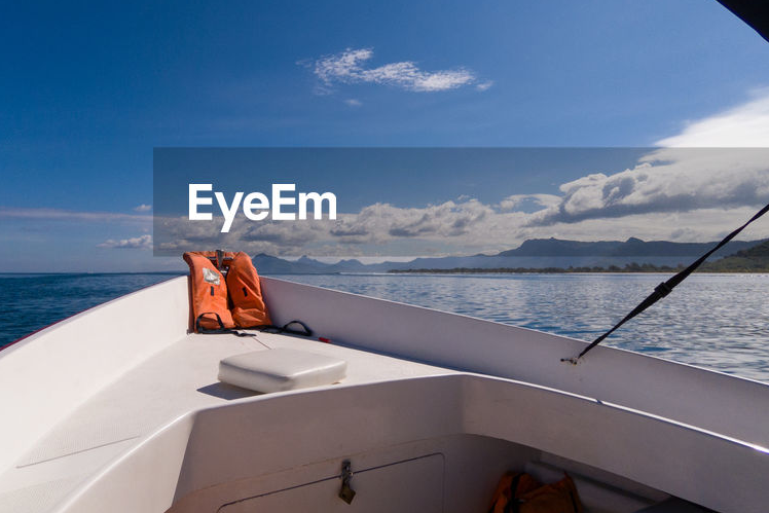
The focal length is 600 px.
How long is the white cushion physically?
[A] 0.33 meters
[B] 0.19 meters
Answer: A
